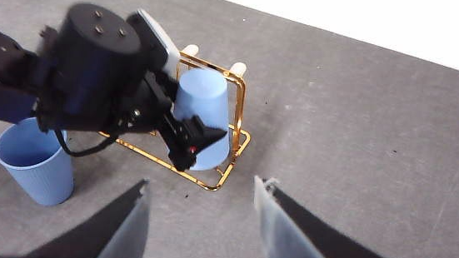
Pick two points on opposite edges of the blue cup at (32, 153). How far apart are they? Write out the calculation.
True size: about 12.1 cm
Edges: (9, 128), (69, 195)
Size in pixels = sqrt((69 - 9)^2 + (195 - 128)^2) = 90 px
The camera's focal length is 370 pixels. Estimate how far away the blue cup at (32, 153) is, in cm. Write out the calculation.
Depth = focal length * true size / size in pixels = 370 * 12.1 / 90 = 49.7 cm
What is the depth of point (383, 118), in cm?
65.5
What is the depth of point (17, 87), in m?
0.295
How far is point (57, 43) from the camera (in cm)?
28.3
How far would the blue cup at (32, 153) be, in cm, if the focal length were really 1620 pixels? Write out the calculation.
Depth = focal length * true size / size in pixels = 1620 * 12.1 / 90 = 217.8 cm
